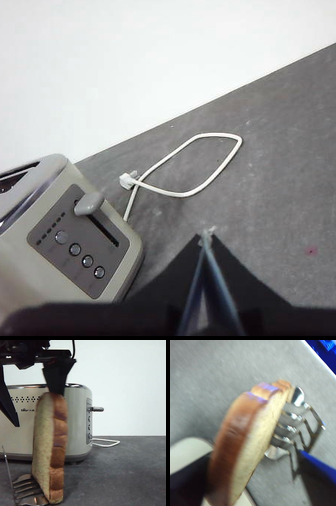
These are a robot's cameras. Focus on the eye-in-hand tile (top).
Query: How far is the toaster at (12, 251) displaced sideways from the gripper fingers? Use a full sentence.
Result: The side-to-side move that centers the gripper on the toaster at (12, 251) is 0.184 m left.
Query: Depth of the toaster at (12, 251) from the viewer? Use a full sentence.
Result: From the viewpoint of this photo, the toaster at (12, 251) is 0.313 m away.
